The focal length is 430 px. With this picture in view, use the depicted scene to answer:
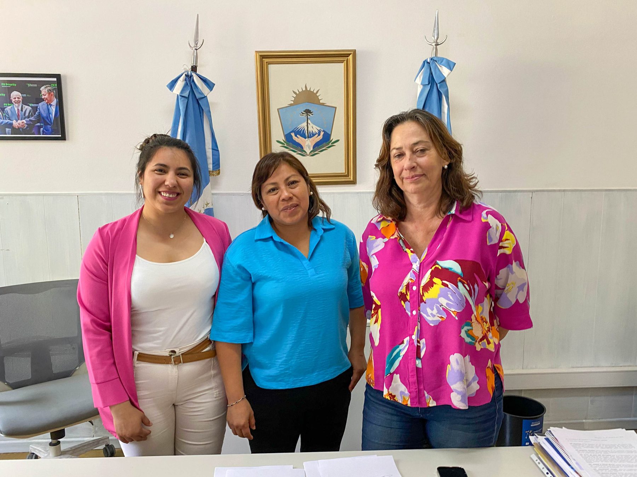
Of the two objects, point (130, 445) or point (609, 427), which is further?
point (609, 427)

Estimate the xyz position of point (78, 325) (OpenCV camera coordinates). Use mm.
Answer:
(-1182, 429, 2121)

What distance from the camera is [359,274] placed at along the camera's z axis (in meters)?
1.53

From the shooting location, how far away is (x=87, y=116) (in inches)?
97.0

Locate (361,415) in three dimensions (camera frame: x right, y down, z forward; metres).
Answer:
(0.23, 0.97, 2.35)

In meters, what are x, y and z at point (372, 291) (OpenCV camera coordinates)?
(0.16, 0.16, 1.26)

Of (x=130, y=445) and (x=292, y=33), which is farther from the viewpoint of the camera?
(x=292, y=33)

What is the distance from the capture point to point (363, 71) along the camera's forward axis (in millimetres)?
2486

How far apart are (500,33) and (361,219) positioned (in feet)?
4.34

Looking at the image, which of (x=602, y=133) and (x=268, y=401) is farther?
(x=602, y=133)

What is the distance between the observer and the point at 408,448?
126cm

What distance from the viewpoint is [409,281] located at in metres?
1.18

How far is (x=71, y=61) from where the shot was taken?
2.42 m

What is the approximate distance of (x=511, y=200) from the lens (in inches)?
101

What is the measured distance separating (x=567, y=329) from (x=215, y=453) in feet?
7.35

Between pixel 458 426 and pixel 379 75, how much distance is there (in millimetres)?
1959

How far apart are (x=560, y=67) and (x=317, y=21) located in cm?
142

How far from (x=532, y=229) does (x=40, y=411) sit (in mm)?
2679

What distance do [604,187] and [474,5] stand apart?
1318 millimetres

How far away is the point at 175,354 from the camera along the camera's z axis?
1.36 metres

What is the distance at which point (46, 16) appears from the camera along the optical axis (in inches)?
93.4
